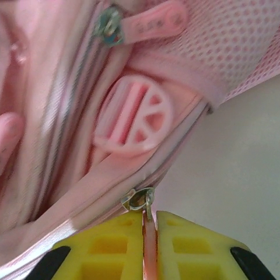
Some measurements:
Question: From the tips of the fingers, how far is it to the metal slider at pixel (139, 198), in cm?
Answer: Around 1.2cm, I'd say.

